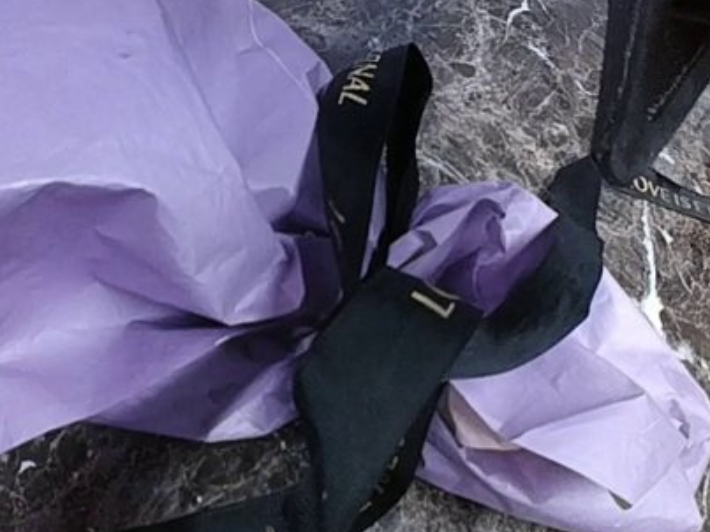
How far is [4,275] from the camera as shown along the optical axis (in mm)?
120

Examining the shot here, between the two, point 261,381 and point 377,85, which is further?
point 377,85

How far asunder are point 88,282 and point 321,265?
0.065 m

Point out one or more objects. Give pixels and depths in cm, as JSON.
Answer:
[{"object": "knot", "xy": [377, 333], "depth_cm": 12.6}, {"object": "purple paper", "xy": [43, 122], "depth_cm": 11.0}]

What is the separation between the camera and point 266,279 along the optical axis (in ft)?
0.533

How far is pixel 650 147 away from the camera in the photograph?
0.124 metres

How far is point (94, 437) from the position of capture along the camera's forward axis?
0.176 metres

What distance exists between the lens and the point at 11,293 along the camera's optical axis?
0.125m

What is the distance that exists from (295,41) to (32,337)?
14.7cm

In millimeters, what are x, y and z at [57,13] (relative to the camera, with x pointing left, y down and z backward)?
(77, -66, -134)

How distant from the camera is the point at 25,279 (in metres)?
0.126

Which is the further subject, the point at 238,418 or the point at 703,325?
the point at 703,325

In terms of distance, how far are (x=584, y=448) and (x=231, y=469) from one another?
107mm

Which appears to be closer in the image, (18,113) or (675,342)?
(18,113)

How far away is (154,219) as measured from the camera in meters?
0.125

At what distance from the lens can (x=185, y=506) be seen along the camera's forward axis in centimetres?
17.1

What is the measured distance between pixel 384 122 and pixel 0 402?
0.481 ft

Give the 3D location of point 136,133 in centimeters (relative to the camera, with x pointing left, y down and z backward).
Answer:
(4.8, -2.9, -12.5)
